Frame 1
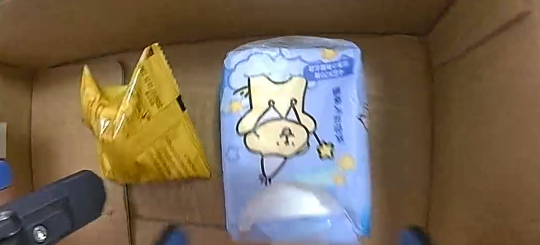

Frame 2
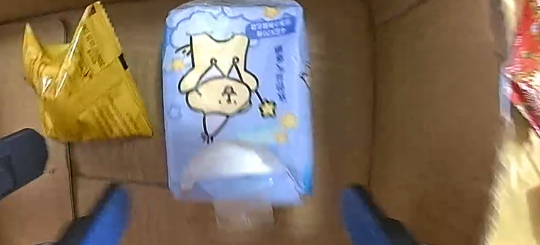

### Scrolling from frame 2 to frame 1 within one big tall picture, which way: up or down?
up

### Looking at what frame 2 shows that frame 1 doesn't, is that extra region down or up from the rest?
down

